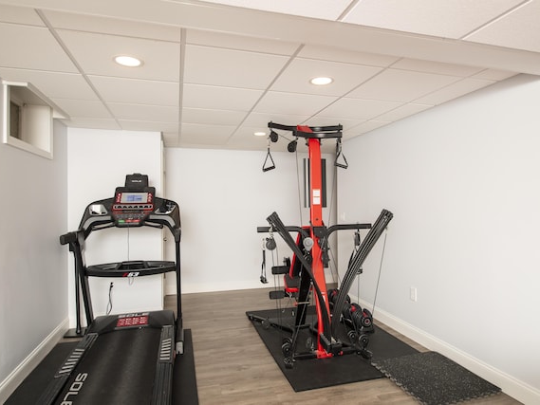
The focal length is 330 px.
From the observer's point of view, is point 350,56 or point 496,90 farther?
point 496,90

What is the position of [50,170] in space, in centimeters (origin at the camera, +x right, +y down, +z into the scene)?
(-208, -31, 320)

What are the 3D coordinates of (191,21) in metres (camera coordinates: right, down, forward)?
(-0.33, -0.75, 1.39)

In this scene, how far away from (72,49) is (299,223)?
160 inches

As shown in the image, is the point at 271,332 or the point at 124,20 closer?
the point at 124,20

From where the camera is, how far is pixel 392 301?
3.52 metres

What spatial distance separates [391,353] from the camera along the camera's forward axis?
2.88 metres

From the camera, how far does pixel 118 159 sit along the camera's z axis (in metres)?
3.83

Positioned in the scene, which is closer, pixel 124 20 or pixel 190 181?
pixel 124 20

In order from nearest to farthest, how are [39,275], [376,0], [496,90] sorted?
[376,0] → [496,90] → [39,275]

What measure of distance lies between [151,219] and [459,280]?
2.83 metres

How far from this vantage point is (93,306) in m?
3.72

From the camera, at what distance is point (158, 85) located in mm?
2382

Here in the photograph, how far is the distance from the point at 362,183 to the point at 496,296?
203cm

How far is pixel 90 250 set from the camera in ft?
12.2

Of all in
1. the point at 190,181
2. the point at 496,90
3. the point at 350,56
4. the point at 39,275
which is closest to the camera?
the point at 350,56

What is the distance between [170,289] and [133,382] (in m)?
2.74

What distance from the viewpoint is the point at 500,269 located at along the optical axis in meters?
2.35

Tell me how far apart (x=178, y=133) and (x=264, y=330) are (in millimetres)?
2417

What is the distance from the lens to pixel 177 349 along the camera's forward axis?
111 inches

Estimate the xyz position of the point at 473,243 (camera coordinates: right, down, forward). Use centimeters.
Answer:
(157, 31, 256)

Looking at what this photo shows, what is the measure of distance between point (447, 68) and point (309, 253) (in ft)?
5.59

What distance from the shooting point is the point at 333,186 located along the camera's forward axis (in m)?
5.38
